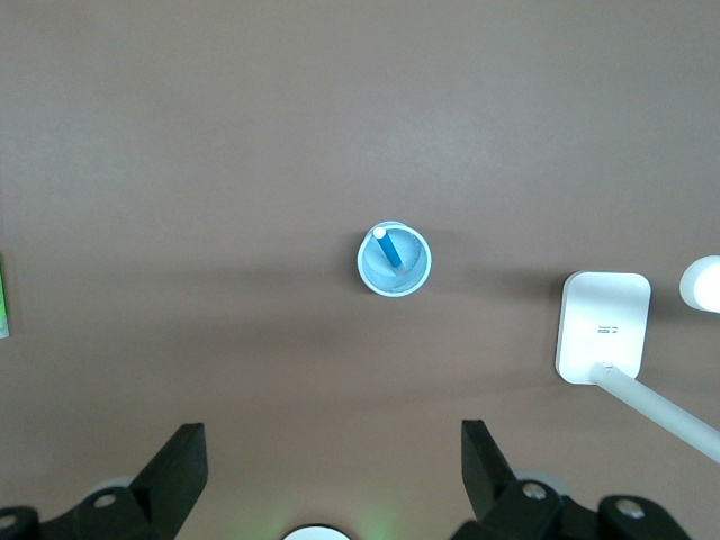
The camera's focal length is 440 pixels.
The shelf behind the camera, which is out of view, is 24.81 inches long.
Prompt: What's the distance from my viewpoint to the spot at pixel 232,264?
Response: Looks like 63.6 cm.

Prompt: What's the distance to the spot at pixel 451,423 from the camera position?
Response: Around 66.5 cm.

Prompt: What distance is the slim bright blue marker seen at 392,249 from the camera at?
Response: The depth is 59.2 cm.

Prompt: The slim bright blue marker seen at 392,249 to the spot at pixel 558,81, how far?
Response: approx 31.9 cm

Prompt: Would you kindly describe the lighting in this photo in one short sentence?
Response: The lighting is soft and somewhat dim, with faint shadows on the surface.

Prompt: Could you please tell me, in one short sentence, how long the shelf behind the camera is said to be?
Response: The shelf is said to be 24.81 inches long.

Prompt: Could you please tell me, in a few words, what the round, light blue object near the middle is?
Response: A light blue cup

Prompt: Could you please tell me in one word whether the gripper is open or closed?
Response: Open

